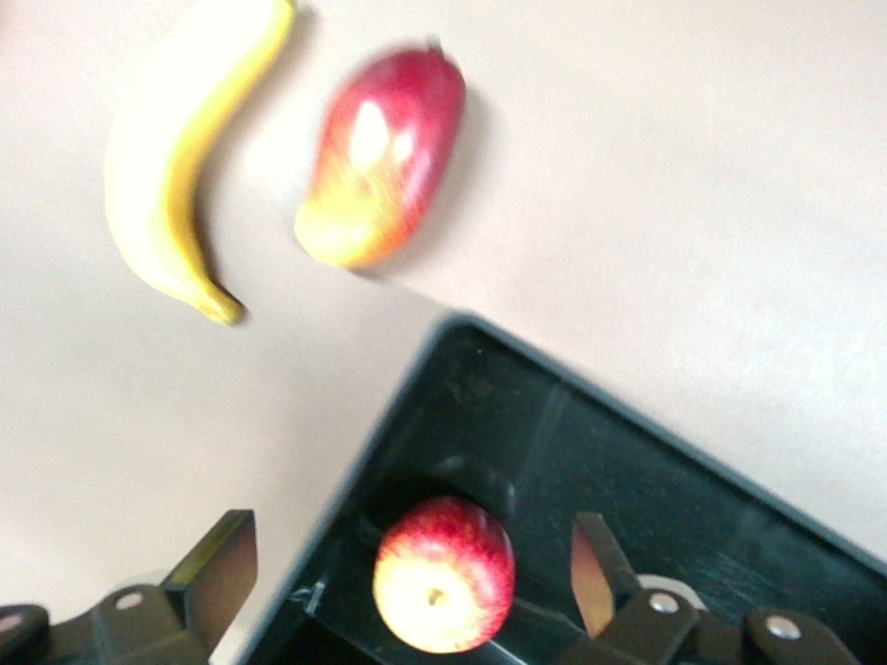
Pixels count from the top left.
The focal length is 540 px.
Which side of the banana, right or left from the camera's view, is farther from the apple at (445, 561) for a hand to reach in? left
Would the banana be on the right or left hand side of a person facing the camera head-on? right
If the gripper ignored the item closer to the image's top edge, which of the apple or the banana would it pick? the apple
